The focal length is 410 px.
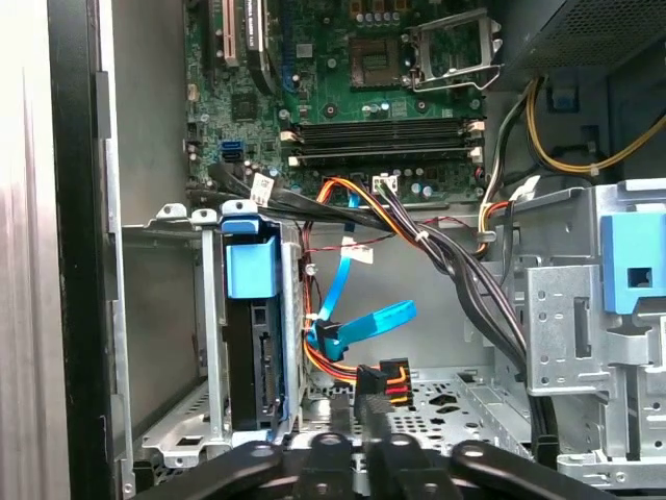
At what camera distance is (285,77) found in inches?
13.02

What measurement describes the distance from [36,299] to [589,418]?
43.0 cm

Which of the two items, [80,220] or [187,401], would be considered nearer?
[80,220]

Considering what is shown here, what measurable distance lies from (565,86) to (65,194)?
0.37m

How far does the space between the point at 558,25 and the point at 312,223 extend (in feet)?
0.64

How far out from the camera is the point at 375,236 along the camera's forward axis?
29.7cm

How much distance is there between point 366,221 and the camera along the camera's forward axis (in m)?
0.29

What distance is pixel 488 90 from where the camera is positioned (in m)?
0.34

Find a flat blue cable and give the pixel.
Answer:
(369, 322)

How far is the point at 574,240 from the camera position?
21.2 cm

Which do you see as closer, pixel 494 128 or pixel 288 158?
pixel 288 158

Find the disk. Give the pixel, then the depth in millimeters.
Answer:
[252, 282], 202 millimeters

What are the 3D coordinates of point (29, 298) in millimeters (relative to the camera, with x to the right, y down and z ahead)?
(-272, 40, 370)

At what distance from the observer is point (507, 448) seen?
225 millimetres

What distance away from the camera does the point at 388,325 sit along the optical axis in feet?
0.75

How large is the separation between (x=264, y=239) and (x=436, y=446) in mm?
151

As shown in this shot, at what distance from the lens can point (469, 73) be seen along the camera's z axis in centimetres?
31.7

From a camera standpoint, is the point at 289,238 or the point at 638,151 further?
the point at 638,151

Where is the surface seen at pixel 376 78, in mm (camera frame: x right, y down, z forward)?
(37, -144, 337)
